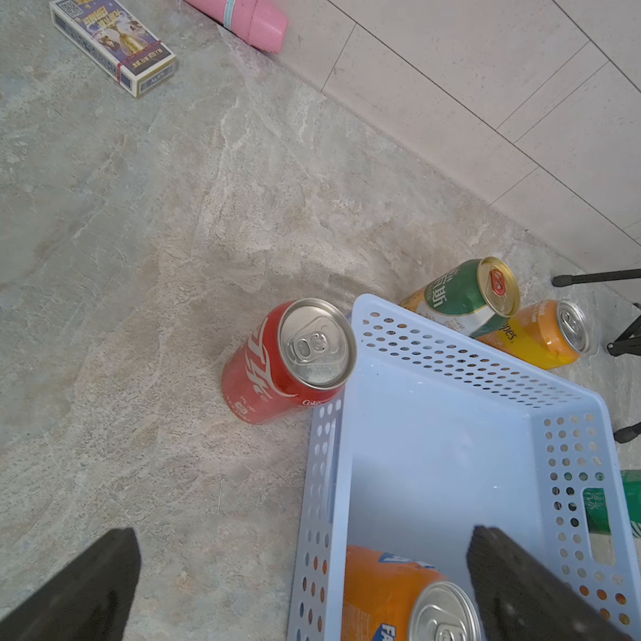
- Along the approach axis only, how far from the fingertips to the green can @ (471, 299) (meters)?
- 0.224 m
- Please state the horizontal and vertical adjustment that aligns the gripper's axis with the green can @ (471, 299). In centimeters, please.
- 14.2 cm to the right; 2.4 cm down
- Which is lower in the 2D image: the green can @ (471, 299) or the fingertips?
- the fingertips
